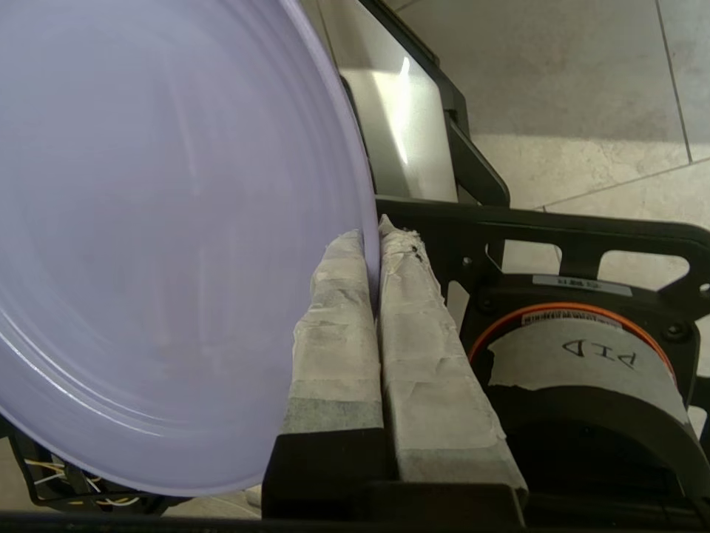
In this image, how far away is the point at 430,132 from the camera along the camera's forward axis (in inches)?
19.31

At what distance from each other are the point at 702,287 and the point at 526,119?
511mm

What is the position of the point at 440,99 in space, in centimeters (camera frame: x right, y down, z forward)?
(8.6, -16.8, 48.4)

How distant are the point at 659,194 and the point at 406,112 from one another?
1.290 feet

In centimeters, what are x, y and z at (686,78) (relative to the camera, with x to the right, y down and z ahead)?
(40.1, -22.8, 59.0)

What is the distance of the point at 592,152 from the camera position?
654 mm

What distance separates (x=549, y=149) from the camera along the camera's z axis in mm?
669

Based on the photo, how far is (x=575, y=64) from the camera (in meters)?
0.622

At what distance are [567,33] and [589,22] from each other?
0.026 m

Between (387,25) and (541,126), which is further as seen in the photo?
(541,126)

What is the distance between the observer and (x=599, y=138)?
2.115 feet

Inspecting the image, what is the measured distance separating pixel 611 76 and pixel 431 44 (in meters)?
0.236

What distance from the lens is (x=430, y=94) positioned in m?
0.480

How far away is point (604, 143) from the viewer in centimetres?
64.6

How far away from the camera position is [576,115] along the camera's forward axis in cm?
64.4

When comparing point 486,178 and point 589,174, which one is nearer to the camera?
point 486,178

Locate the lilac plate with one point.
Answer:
(102, 236)
